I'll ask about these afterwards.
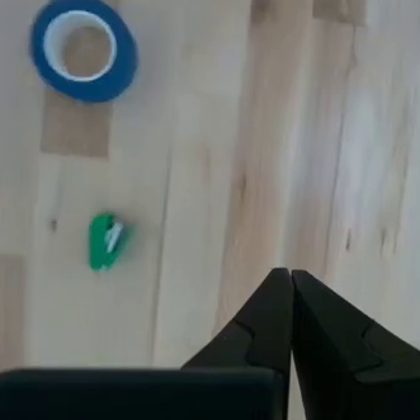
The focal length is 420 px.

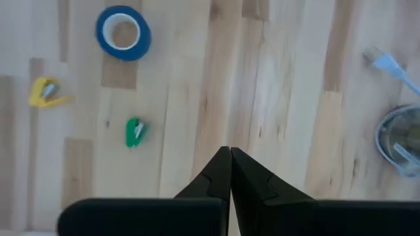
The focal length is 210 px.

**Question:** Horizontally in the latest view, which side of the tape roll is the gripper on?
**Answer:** right

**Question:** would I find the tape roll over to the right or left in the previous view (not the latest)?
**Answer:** left

